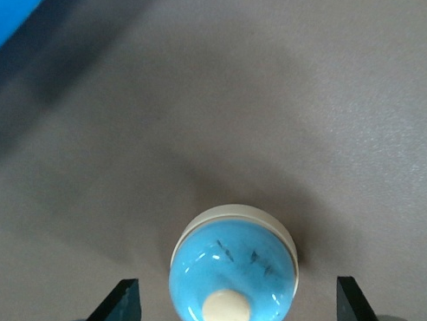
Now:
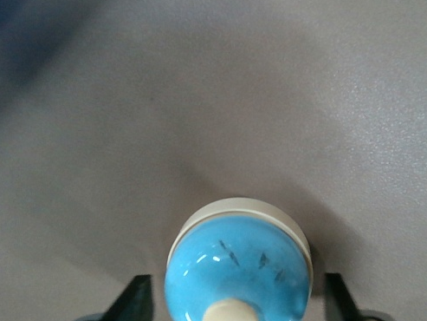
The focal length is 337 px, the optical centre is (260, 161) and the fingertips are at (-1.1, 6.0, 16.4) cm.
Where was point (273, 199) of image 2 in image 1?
[264, 203]
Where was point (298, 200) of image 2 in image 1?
[286, 204]
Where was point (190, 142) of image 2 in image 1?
[192, 156]
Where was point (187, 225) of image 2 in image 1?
[189, 227]
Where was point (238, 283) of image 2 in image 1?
[232, 276]
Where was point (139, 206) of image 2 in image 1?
[146, 210]
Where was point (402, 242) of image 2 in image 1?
[376, 242]
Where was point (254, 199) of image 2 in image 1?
[246, 205]
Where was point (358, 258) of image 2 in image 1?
[337, 256]
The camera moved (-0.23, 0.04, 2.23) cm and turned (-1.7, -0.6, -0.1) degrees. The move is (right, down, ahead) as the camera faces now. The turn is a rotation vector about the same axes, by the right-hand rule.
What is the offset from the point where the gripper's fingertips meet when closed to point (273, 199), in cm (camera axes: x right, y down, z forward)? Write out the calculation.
In image 1: (264, 203)
Lens distortion: small
Without the rotation = (264, 203) rotated by (1.7, 0.6, 0.1) degrees = (267, 193)
Parallax in x = 267 - 273 = -6 px, too small to triangulate
Estimated depth ≈ 14.9 cm
Right of the camera = (x - centre x) * depth / focal length = (273 - 260) * 14.9 / 337 = 0.6 cm
Down from the camera = (y - centre y) * depth / focal length = (199 - 161) * 14.9 / 337 = 1.7 cm
Offset = (right, down, depth) - fingertips = (0.6, 1.7, 14.9) - (-1.1, 6.0, 16.4) = (1.7, -4.3, -1.5) cm
Would the fingertips close on that exact spot? no
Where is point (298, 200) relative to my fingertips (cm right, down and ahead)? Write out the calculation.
In image 1: (286, 204)
Lens distortion: small
Without the rotation = (286, 204) rotated by (1.7, 0.6, 0.1) degrees = (289, 194)
Parallax in x = 289 - 298 = -9 px, too small to triangulate
Estimated depth ≈ 14.8 cm
Right of the camera = (x - centre x) * depth / focal length = (298 - 260) * 14.8 / 337 = 1.7 cm
Down from the camera = (y - centre y) * depth / focal length = (200 - 161) * 14.8 / 337 = 1.7 cm
Offset = (right, down, depth) - fingertips = (1.7, 1.7, 14.8) - (-1.1, 6.0, 16.4) = (2.8, -4.3, -1.6) cm
Would the fingertips close on that exact spot? no
